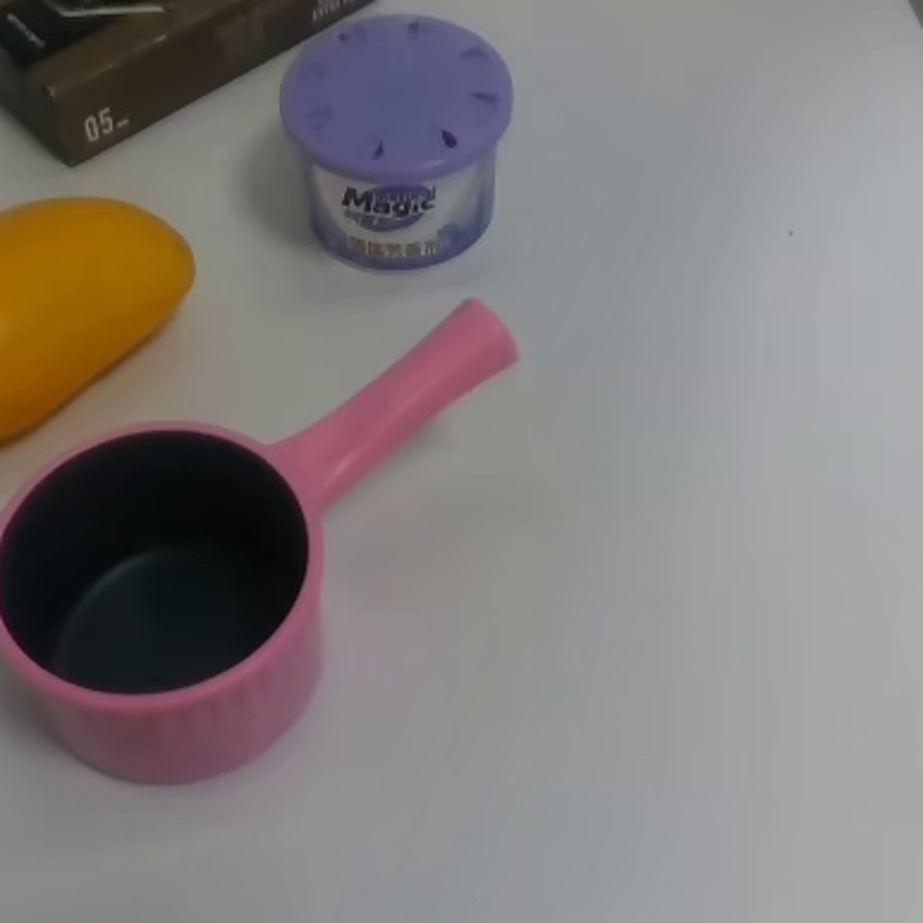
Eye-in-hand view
the container near column 398, row 139 grip opening - 0.066 m.
the container near column 398, row 139 depth value - 0.455 m.
